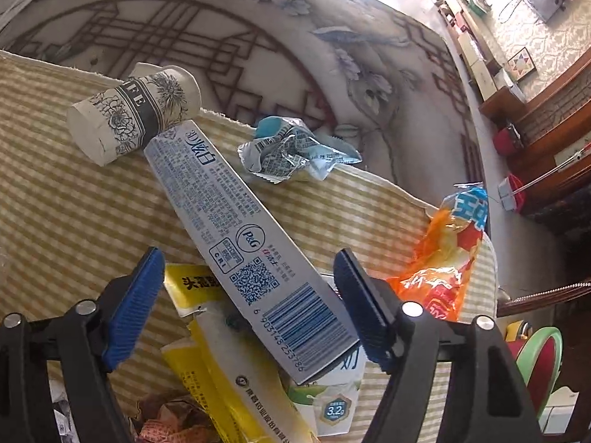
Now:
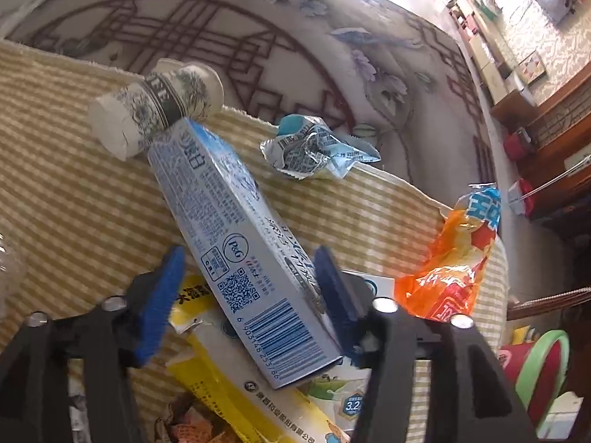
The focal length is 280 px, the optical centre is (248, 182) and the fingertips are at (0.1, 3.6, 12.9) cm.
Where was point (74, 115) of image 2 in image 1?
[55, 120]
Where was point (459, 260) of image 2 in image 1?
[444, 262]
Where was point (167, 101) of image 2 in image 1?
[143, 105]
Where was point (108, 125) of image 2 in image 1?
[85, 131]
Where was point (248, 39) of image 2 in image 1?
[228, 40]
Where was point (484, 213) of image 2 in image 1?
[470, 213]
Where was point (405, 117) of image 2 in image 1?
[389, 115]
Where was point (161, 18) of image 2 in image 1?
[142, 21]
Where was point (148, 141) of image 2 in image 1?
[125, 146]
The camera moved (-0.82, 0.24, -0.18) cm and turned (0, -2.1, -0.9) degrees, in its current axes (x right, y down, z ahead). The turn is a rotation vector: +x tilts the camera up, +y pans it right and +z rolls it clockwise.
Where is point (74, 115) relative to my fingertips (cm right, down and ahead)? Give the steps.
Same point in image 1: (55, 120)
Lens distortion: too large to triangulate
Depth: about 19.4 cm
Right of the camera: about -14.4 cm
Down from the camera: about -5.5 cm
Offset = (right, down, depth) - fingertips = (-14.4, -5.5, 19.4) - (0.1, 3.6, 12.9) = (-14.5, -9.1, 6.5) cm
Between the fingers? no
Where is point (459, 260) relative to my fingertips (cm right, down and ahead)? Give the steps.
Same point in image 1: (444, 262)
Lens distortion: too large to triangulate
Depth: about 15.5 cm
Right of the camera: about 15.4 cm
Down from the camera: about 5.7 cm
Offset = (right, down, depth) - fingertips = (15.4, 5.7, 15.5) - (0.1, 3.6, 12.9) = (15.3, 2.1, 2.6) cm
Between the fingers? no
